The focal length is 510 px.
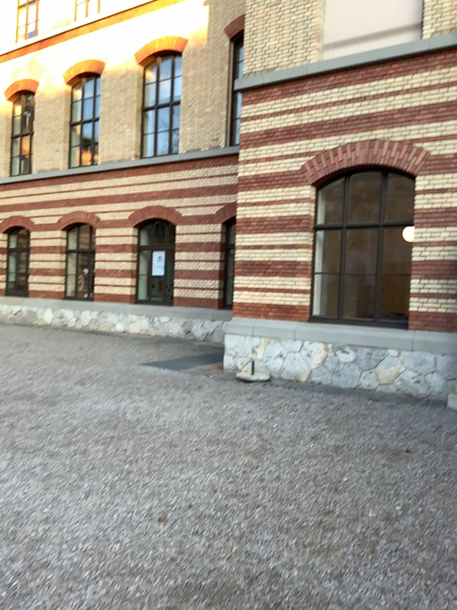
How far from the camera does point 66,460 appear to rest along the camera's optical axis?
13.8 feet

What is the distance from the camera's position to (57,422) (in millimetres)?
4891

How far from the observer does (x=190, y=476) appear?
4066 mm

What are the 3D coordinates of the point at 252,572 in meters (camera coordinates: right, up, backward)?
(0.14, -1.54, -2.84)

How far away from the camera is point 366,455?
452 centimetres

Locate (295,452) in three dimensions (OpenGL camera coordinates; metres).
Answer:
(0.61, -1.39, -4.56)

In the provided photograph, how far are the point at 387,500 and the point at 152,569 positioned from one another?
186cm

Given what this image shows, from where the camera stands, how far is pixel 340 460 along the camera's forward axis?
4.43 metres

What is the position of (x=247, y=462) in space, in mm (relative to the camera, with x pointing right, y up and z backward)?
(172, -1414, -4363)

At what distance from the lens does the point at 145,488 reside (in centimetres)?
383

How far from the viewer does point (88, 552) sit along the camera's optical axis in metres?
2.98

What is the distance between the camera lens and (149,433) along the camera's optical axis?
4.81 meters

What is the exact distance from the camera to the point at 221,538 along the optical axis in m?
3.17

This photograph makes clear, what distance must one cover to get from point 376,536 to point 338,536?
246mm
